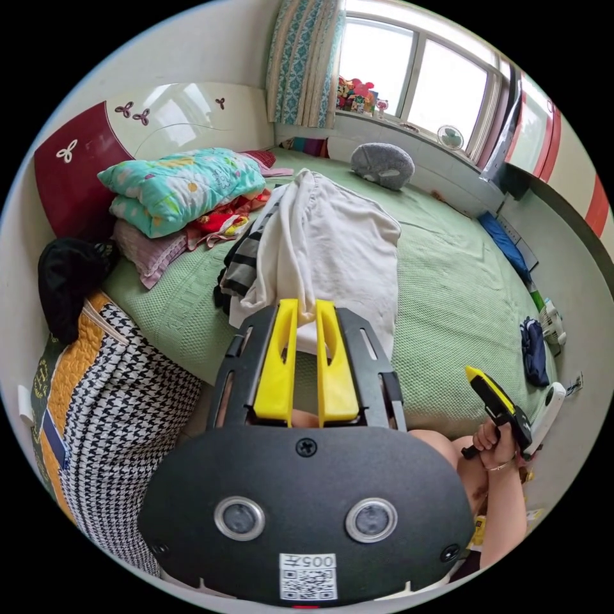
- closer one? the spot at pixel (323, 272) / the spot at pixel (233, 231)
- the spot at pixel (323, 272)
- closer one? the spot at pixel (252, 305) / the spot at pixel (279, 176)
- the spot at pixel (252, 305)
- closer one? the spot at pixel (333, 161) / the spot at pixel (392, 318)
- the spot at pixel (392, 318)
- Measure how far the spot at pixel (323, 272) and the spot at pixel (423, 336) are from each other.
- ~34.2cm
